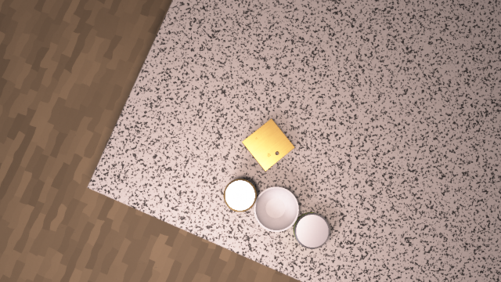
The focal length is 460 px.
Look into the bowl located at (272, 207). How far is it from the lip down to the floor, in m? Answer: 0.044 m.
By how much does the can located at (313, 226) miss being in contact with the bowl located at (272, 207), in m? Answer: 0.006 m.
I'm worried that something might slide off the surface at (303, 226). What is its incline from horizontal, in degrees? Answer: 0°.
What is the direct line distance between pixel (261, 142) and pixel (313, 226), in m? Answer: 0.237 m.
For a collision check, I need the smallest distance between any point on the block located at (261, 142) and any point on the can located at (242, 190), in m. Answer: 0.044 m.
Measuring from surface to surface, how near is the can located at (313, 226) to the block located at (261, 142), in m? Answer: 0.137 m.
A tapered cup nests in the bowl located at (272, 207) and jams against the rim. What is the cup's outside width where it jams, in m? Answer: 0.098 m.
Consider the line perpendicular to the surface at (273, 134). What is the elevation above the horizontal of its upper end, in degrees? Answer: 90°.
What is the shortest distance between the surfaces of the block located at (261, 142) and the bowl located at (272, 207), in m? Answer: 0.043 m.
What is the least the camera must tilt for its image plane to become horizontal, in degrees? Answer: 5°.
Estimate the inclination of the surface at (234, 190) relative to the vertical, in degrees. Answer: 90°.
